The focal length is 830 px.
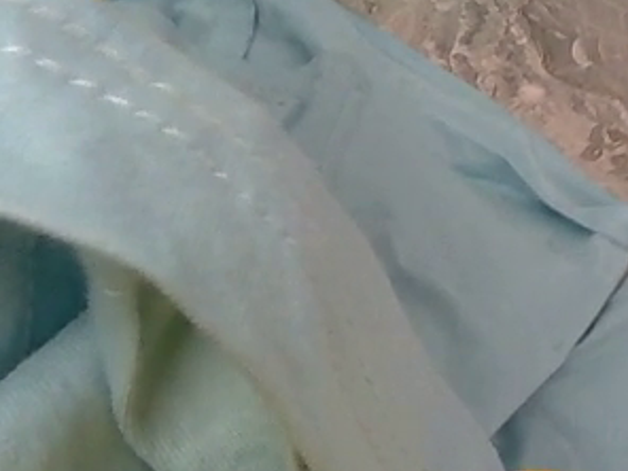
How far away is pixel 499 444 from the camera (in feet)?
1.13

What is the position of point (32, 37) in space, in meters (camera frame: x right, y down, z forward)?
(-0.021, -0.015, 0.065)

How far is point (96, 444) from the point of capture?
92 millimetres

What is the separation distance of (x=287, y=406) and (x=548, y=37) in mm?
540

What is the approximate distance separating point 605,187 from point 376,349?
43.8 cm

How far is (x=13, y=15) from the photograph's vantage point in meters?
0.07

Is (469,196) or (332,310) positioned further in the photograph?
(469,196)

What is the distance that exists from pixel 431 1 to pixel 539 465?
0.33 metres

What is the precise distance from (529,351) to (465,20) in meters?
0.27

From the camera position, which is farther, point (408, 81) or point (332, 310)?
point (408, 81)

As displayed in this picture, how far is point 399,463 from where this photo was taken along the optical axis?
2.98 inches

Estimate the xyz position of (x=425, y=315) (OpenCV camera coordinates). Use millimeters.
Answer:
(50, 35, 368)

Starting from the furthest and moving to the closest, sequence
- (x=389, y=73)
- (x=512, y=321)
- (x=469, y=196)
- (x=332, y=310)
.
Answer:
(x=389, y=73), (x=469, y=196), (x=512, y=321), (x=332, y=310)

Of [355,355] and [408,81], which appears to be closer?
[355,355]

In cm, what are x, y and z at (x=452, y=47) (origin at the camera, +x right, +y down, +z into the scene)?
(9.0, -12.2, 52.5)

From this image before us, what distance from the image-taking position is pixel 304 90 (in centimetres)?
45.5

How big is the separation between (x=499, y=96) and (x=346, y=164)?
0.460 feet

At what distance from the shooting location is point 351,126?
1.454 ft

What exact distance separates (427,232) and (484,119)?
0.11 meters

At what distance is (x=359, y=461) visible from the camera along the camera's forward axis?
0.239ft

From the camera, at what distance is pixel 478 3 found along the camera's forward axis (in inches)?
22.20

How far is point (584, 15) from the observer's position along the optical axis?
1.929 feet

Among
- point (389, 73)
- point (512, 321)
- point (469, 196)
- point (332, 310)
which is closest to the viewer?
point (332, 310)
